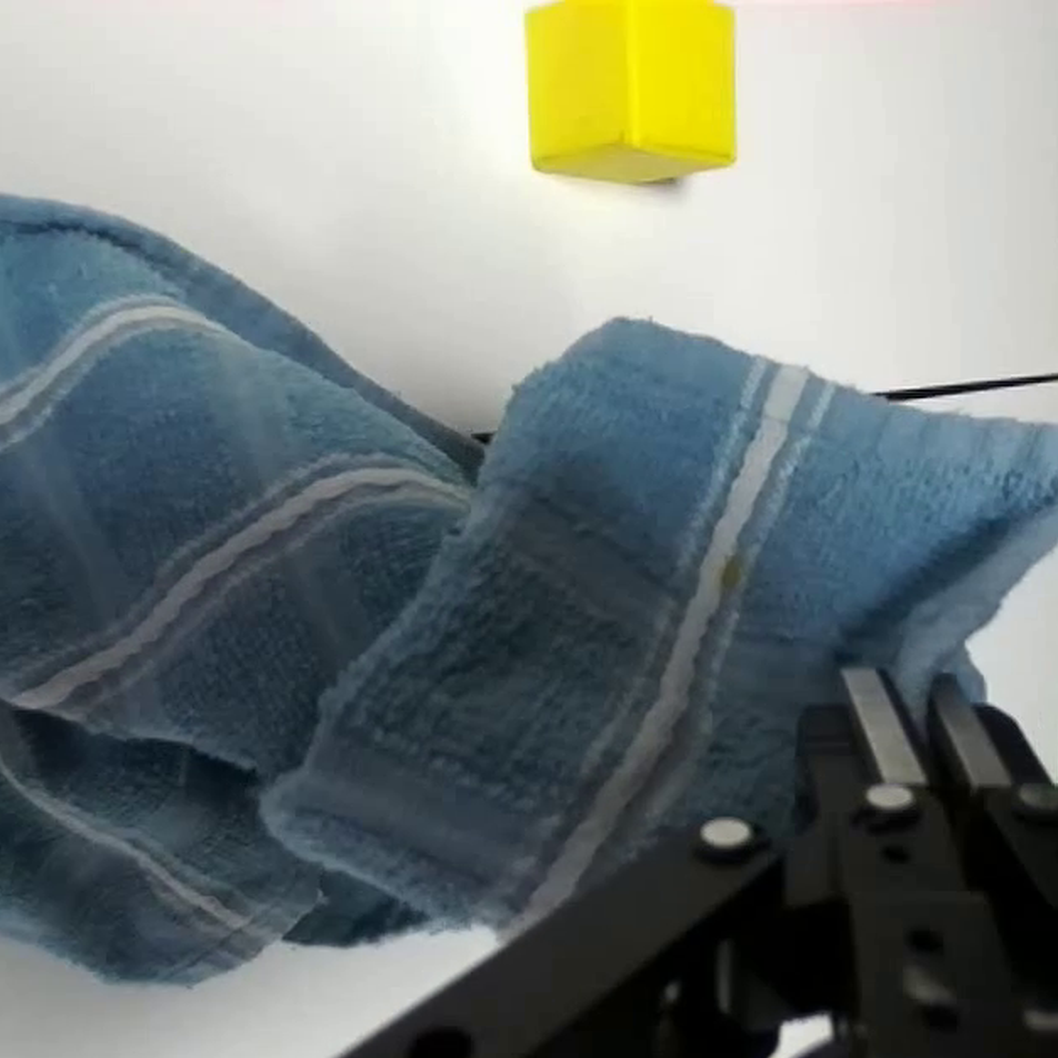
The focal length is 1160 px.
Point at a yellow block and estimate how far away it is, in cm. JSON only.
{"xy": [630, 95], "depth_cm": 34.5}
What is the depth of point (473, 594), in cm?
17.5
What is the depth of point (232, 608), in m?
0.196
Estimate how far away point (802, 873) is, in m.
0.118
